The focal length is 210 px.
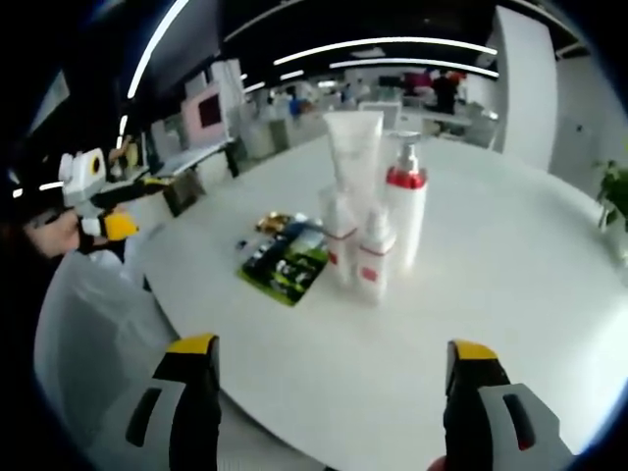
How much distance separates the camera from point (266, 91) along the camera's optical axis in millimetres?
2842

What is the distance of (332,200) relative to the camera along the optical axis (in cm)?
18.6

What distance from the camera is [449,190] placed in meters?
0.400

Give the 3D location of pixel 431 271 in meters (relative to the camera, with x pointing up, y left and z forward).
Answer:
(-0.033, -0.136, 0.244)

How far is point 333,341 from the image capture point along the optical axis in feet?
0.637

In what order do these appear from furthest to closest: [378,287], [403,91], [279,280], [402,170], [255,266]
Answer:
[403,91]
[255,266]
[279,280]
[378,287]
[402,170]

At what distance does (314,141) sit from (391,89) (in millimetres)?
3121

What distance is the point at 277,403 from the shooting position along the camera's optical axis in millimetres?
148

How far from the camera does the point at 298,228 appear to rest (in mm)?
348

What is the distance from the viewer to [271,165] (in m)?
0.691

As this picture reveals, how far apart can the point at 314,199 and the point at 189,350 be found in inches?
15.20

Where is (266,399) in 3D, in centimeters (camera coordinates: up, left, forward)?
(-14.5, 5.6, 15.1)

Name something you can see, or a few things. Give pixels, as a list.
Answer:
- table (509, 294)

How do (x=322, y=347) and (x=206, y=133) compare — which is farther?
(x=206, y=133)

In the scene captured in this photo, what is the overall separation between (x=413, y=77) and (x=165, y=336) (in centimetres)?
426.2

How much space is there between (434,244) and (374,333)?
0.544ft

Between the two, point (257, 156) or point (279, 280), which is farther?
point (257, 156)

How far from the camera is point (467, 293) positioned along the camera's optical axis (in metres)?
0.207
